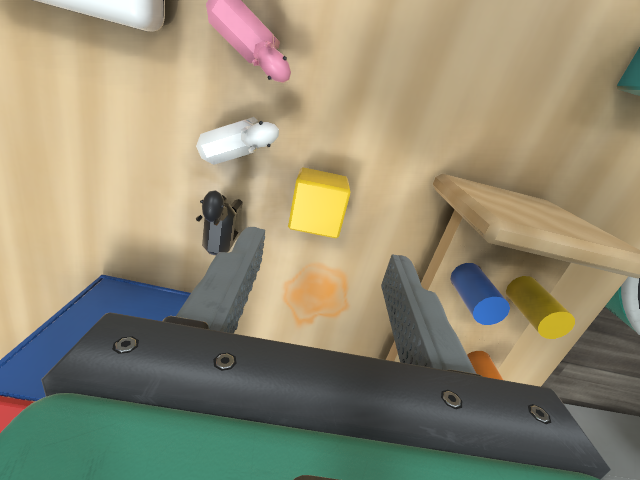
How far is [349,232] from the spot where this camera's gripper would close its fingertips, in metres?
0.125

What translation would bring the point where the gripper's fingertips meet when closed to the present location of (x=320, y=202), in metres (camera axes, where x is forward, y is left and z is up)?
(0.068, 0.002, 0.037)

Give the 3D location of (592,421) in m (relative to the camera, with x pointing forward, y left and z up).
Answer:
(1.068, -0.909, -0.605)

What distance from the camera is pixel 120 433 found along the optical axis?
0.051 m

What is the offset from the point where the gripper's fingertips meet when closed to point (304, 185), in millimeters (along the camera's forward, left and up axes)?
(62, 14, 48)

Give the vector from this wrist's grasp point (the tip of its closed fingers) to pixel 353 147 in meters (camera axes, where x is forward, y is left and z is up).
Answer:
(0.089, -0.024, 0.083)

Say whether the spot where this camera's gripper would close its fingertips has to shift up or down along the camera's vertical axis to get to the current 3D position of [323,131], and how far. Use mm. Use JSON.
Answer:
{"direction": "up", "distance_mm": 94}

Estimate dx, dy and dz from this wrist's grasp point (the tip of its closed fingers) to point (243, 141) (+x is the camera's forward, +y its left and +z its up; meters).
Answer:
(0.048, 0.054, 0.075)

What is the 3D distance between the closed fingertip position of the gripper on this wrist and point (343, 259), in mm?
135

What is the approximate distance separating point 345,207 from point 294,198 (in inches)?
1.49

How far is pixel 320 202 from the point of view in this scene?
0.232 metres

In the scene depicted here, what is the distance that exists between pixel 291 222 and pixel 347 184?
5.1 centimetres

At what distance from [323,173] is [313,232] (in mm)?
49

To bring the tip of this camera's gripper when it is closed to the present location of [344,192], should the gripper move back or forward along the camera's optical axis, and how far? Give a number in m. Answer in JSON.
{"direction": "forward", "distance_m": 0.064}

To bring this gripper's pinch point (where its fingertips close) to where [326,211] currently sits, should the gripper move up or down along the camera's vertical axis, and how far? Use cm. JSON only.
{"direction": "up", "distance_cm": 3.0}

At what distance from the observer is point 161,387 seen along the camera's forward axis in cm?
6.0

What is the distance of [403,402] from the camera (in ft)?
0.223

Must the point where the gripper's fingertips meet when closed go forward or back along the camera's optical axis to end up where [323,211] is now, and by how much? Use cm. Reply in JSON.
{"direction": "forward", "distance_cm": 7.1}

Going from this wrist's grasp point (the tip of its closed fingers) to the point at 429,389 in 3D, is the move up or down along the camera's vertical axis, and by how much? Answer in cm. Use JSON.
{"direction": "down", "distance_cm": 2.4}

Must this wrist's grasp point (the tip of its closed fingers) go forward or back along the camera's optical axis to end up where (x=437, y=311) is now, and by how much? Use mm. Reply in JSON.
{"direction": "back", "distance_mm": 41}
